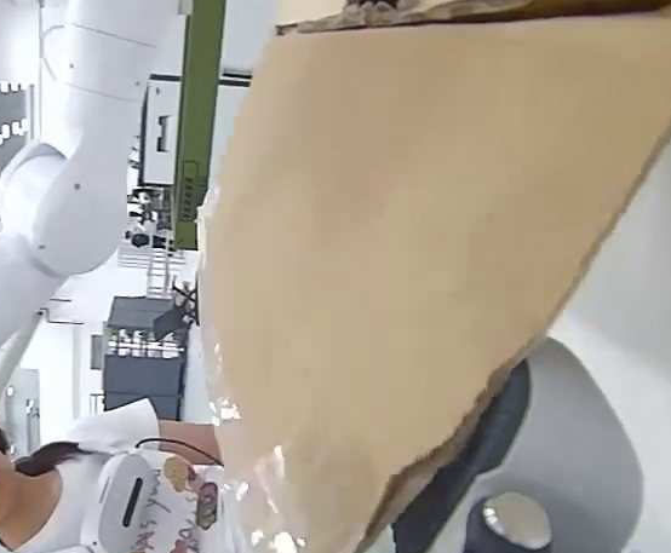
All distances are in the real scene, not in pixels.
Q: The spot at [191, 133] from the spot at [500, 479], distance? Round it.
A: 37 inches
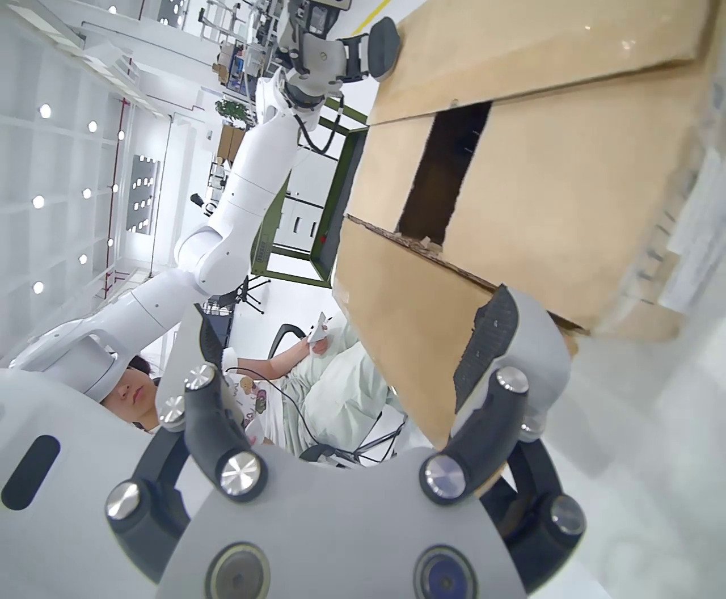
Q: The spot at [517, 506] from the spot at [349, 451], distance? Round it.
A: 34 inches
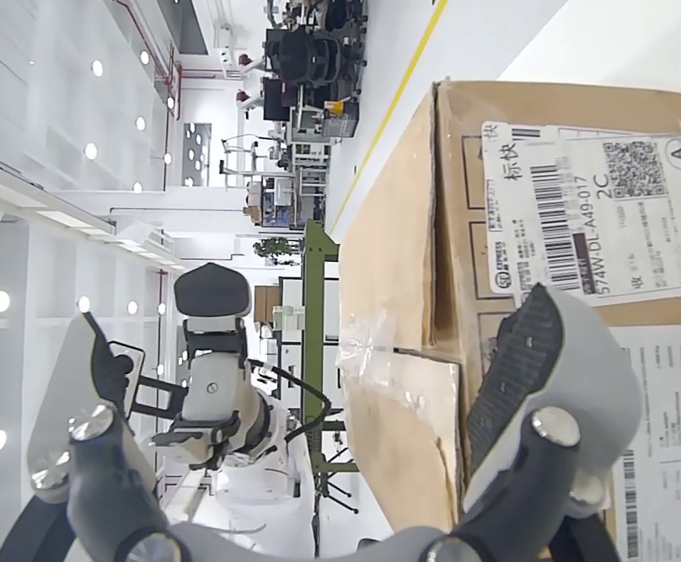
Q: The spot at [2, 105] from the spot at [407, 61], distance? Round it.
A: 163 inches
